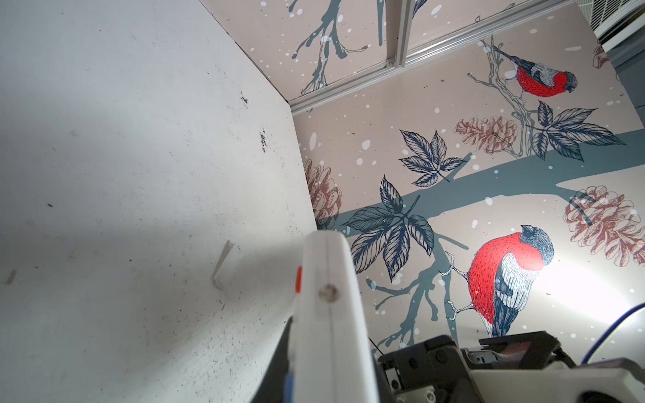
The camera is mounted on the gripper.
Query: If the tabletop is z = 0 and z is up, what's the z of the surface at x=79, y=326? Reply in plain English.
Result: It's 0.0 cm up.
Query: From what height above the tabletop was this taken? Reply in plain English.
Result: It's 22.1 cm up.
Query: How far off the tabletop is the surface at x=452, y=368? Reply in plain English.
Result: It's 24.0 cm up.
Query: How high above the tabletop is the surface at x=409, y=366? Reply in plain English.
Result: Its height is 21.2 cm.
